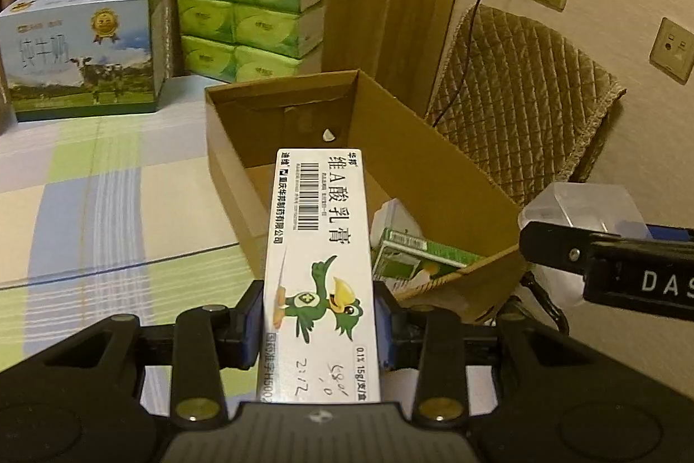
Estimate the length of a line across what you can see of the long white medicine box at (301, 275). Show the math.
True span ≈ 3.8 cm
Edges: (263, 275), (372, 275)
Apparent span = 372 - 263 = 109 px
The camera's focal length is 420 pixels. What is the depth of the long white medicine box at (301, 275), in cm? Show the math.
Depth = focal length · true span / apparent span = 420 · 3.8 / 109 = 14.6 cm
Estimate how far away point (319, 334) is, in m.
0.127
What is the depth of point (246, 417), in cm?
5.9
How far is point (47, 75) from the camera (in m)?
0.560
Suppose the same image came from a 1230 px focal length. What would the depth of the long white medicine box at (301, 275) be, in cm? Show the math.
Depth = focal length · true span / apparent span = 1230 · 3.8 / 109 = 42.9 cm
